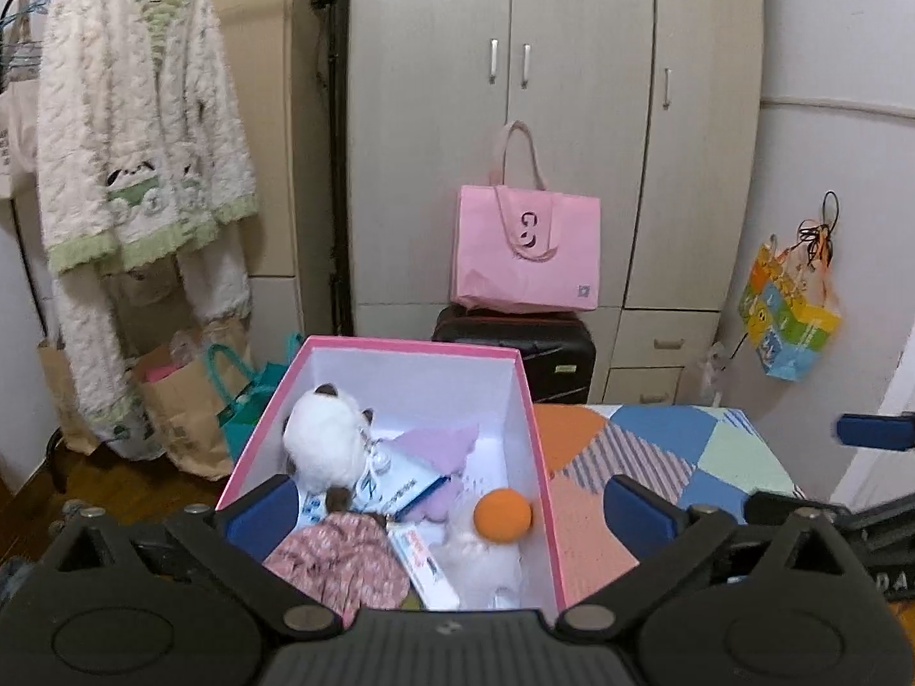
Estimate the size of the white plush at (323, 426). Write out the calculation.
Actual size ~ 7.4 cm
Edges: (321, 393), (329, 487)
Size in pixels = sqrt((329 - 321)**2 + (487 - 393)**2) = 94 px
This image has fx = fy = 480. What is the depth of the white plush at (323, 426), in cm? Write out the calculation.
Depth = focal length * actual size / size in pixels = 480 * 7.4 / 94 = 37.8 cm
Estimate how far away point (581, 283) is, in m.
0.993
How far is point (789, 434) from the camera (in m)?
0.911
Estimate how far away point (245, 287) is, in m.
1.191
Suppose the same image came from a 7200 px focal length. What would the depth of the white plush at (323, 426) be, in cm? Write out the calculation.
Depth = focal length * actual size / size in pixels = 7200 * 7.4 / 94 = 566.8 cm
